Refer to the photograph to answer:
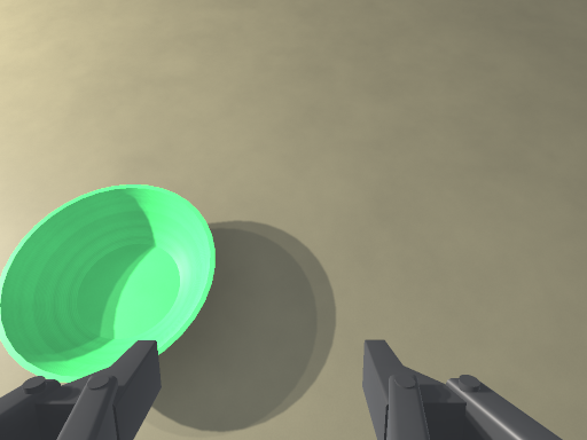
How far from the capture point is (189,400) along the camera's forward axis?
8.31 inches

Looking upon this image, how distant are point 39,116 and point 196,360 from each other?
0.898 feet

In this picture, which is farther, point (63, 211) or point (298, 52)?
point (298, 52)

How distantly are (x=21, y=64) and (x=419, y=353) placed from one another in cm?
45.4

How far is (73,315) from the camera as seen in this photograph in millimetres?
231

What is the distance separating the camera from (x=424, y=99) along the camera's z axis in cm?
34.5

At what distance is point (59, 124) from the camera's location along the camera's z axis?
1.079 ft

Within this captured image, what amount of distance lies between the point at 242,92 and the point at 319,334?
0.238 metres

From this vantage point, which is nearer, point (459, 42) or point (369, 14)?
point (459, 42)

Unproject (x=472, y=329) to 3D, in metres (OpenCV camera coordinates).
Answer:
(0.114, 0.069, 0.232)

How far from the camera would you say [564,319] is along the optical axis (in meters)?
0.235

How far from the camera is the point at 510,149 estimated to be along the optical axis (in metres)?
0.312

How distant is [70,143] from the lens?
1.038 feet

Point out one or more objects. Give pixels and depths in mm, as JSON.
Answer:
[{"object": "bowl", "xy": [104, 280], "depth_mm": 246}]

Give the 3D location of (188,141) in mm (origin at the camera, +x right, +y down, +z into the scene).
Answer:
(-91, -68, 318)

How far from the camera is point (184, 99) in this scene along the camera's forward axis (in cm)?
34.6

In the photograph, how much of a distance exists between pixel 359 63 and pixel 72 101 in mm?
281

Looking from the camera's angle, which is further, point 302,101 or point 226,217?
point 302,101
